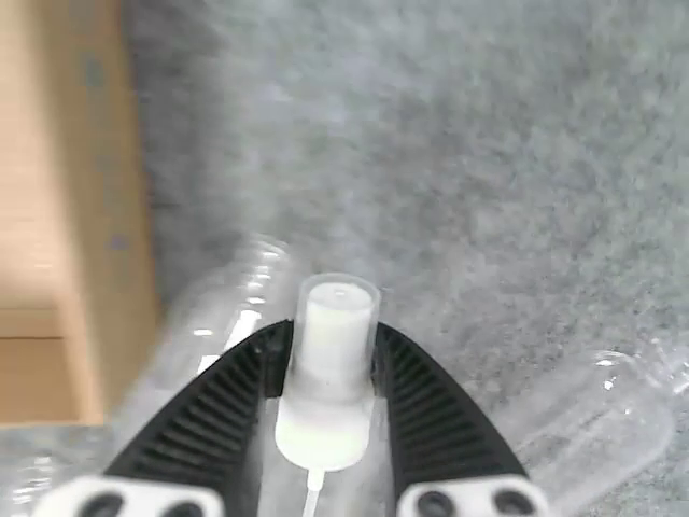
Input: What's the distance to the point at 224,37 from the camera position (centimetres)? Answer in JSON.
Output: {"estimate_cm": 14.9}
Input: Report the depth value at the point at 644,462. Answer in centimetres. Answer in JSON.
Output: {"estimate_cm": 20.3}
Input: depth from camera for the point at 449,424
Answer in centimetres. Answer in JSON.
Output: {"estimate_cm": 9.5}
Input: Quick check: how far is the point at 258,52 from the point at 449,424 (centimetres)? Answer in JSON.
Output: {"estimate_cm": 12.1}
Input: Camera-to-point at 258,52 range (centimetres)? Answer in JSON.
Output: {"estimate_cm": 15.0}
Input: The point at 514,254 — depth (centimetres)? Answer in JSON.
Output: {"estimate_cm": 17.2}
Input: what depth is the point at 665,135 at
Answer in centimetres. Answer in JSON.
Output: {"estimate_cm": 16.0}
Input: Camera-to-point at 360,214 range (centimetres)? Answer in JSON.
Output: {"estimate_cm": 16.6}
